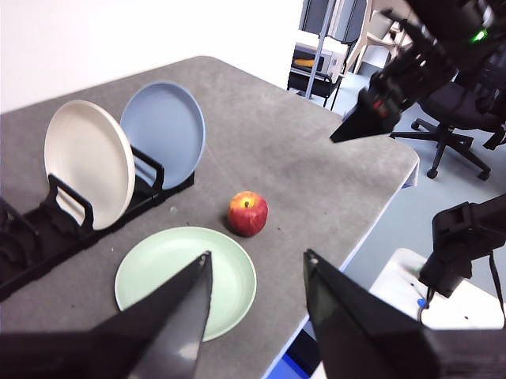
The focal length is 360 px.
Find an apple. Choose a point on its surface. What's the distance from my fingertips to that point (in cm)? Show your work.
Where the fingertips would meet: at (261, 276), depth ≈ 12.3 cm
Apple: at (247, 213), depth ≈ 59.4 cm
Forward = object depth − fingertip depth = 59.4 − 12.3 = 47.1 cm
Right of the fingertips ≈ -1.9 cm
Down from the fingertips ≈ 1.0 cm
Straight-line distance = √(forward² + right² + down²) = √(47.1² + (-1.9)² + 1.0²) = 47.1 cm
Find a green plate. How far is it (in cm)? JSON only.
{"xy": [162, 258], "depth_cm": 57.1}
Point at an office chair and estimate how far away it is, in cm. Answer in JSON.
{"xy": [458, 118], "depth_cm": 219.6}
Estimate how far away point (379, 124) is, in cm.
48.0
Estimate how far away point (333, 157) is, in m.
0.867
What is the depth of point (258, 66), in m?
1.607
